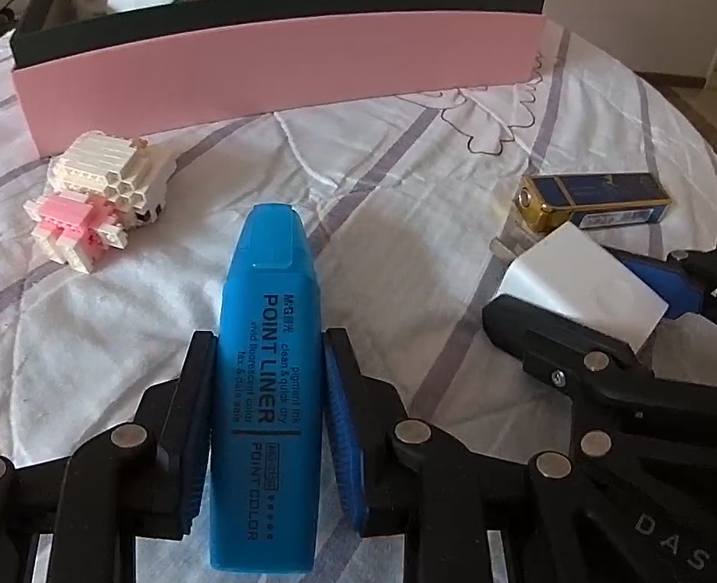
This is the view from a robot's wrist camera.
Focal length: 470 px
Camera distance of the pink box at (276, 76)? 7.6 in
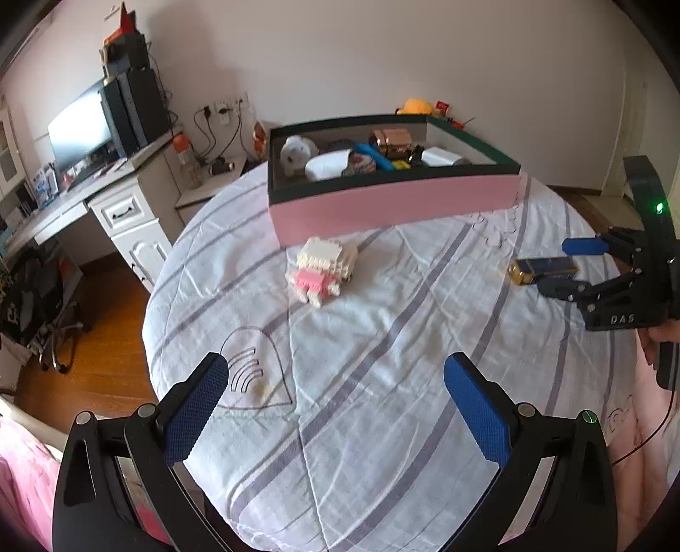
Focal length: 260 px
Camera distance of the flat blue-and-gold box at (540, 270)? 6.9 in
